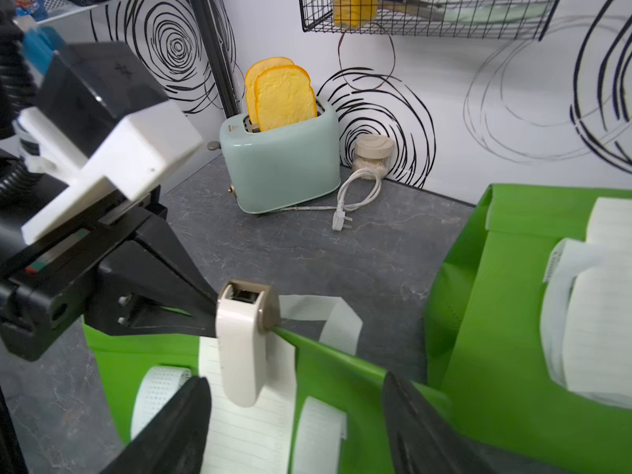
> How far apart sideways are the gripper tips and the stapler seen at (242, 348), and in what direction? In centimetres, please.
left 2.9 centimetres
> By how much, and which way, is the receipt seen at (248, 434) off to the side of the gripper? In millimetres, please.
left 32 millimetres
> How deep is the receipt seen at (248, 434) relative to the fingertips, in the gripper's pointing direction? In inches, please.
1.5 inches
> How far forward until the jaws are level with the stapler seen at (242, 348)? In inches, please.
1.4 inches
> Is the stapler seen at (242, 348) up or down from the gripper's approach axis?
down
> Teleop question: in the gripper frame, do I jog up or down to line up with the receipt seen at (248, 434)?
down
